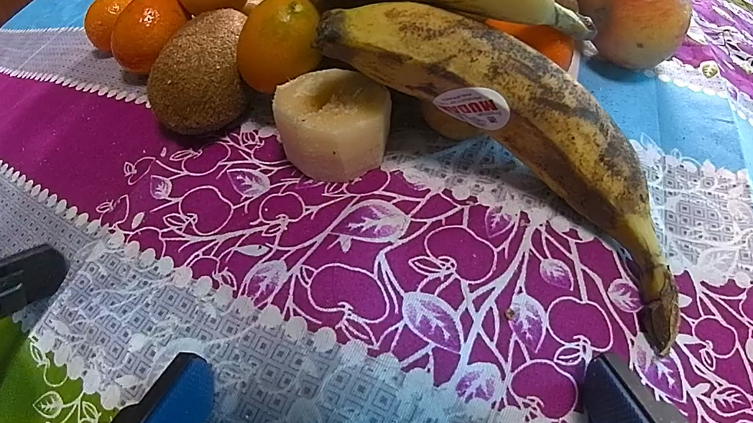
Would the pale round peeled fruit slice at pixel (333, 115) make it through a 1.5 centimeters-wide passage?

no

Guess how far the pale round peeled fruit slice at pixel (333, 115) is from the lens. (in centimetres) A rough figure will do.

Looks like 13 centimeters.

So how far away from us is the brown kiwi at pixel (197, 93) in this picture in centimetres? A rough figure will do.

It's about 15 centimeters away.

